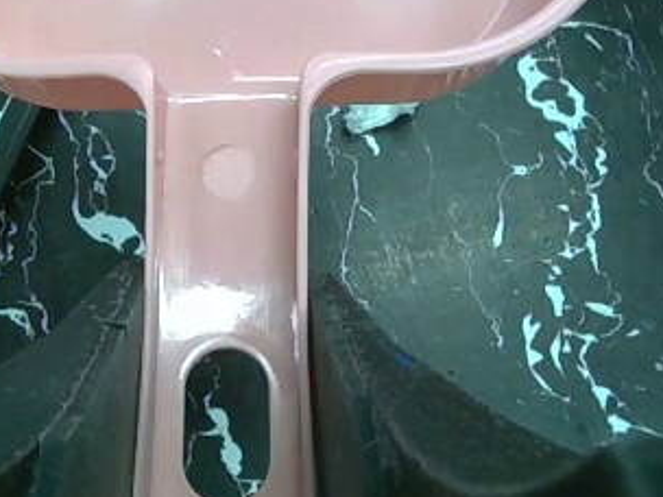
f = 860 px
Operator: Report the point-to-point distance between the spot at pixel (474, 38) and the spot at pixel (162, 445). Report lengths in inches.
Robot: 3.8 in.
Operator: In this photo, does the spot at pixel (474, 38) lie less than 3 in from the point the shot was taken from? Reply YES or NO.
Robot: NO.
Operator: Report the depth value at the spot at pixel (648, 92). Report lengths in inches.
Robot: 16.4 in.
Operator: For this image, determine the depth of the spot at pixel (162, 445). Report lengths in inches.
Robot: 5.1 in.
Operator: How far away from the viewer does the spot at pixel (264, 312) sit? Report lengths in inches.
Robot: 5.4 in.
